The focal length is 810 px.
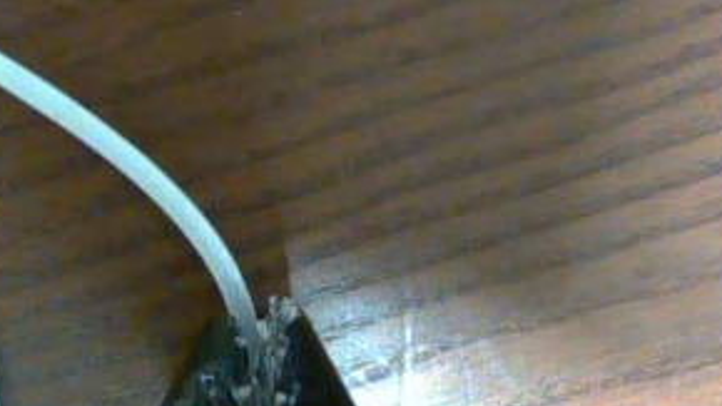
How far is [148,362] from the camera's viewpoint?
0.097m

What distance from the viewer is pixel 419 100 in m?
0.095

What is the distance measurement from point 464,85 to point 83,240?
4.8 cm

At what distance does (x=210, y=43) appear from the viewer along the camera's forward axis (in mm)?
87

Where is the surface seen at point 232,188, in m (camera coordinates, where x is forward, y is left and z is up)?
(0.093, 0.015, 0.002)

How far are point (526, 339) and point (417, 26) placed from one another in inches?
1.67

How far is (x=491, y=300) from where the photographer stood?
0.105 meters

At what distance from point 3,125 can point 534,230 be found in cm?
6.4

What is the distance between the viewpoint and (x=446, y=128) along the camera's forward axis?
0.097 m

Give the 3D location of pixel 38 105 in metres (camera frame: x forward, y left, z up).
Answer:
(0.083, 0.035, 0.010)

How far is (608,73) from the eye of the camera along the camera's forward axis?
3.95 inches

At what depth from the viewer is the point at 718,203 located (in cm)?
10.9

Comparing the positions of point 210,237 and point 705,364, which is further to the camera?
point 705,364

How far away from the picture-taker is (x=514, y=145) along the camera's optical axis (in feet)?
0.328

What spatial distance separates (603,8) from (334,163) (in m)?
0.036

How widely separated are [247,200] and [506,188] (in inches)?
1.23

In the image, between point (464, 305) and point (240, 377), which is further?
point (464, 305)

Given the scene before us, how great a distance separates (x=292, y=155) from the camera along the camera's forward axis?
0.306 feet

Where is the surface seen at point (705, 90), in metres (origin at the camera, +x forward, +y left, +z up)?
(0.104, -0.041, 0.014)

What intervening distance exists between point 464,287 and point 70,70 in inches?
2.12
